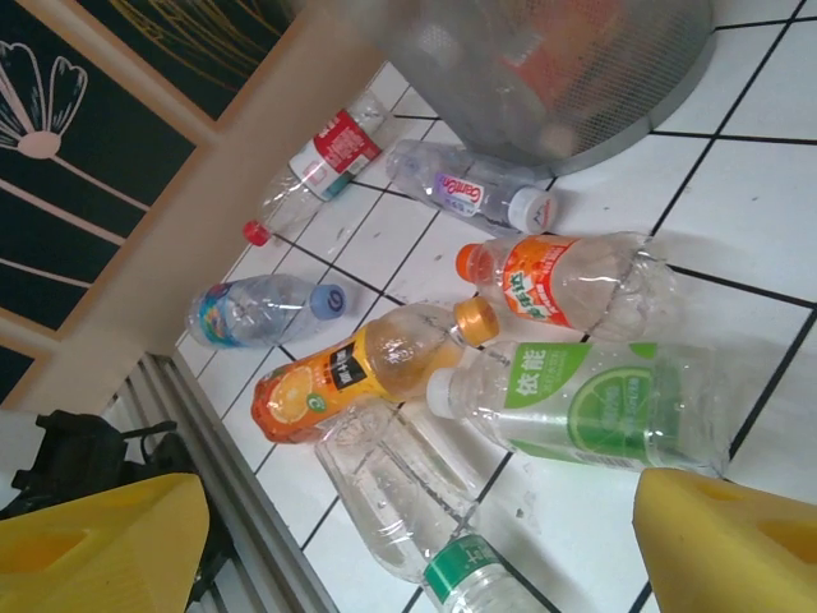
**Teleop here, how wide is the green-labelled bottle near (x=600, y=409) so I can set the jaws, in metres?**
0.060

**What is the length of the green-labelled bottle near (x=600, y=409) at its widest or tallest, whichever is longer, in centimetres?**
15.8

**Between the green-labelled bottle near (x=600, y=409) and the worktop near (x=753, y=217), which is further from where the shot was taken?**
worktop

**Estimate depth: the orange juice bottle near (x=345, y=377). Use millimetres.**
352

